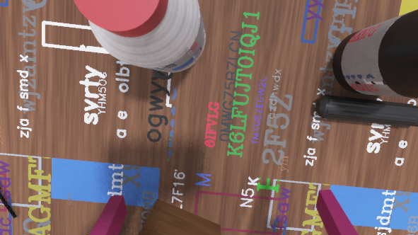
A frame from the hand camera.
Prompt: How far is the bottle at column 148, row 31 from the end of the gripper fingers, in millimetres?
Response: 84 millimetres

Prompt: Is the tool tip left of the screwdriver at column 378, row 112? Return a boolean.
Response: True

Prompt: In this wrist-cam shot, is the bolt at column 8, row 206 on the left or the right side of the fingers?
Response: Left

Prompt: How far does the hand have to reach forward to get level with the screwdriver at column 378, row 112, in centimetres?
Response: 7.1 centimetres

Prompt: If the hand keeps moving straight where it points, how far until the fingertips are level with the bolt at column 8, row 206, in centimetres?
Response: 6.0 centimetres

